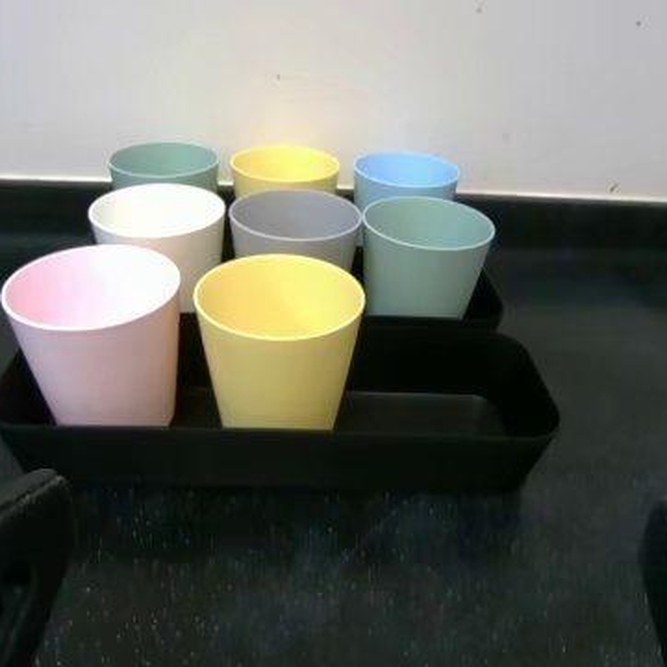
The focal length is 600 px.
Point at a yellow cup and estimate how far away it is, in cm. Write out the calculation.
Pixel: (278, 302)
Edges: (276, 426), (280, 253)
Size in the image = √((280 − 276)² + (426 − 253)²) = 173 px
Real size ≈ 8.2 cm
Distance from the camera = focal length × real size / size in the image = 600 × 8.2 / 173 = 28.4 cm
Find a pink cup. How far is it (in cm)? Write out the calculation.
Pixel: (89, 299)
Edges: (89, 247), (89, 423)
Size in the image = 423 − 247 = 176 px
Real size ≈ 8.7 cm
Distance from the camera = focal length × real size / size in the image = 600 × 8.7 / 176 = 29.7 cm
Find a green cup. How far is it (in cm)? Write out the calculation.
Pixel: (427, 289)
Edges: (366, 255), (484, 259)
Size in the image = √((484 − 366)² + (259 − 255)²) = 118 px
Real size ≈ 6.5 cm
Distance from the camera = focal length × real size / size in the image = 600 × 6.5 / 118 = 33.1 cm
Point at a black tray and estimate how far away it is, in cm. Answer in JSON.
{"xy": [447, 410], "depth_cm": 34.1}
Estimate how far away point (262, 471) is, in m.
0.280
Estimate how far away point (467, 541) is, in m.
0.269
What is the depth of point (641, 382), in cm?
37.8
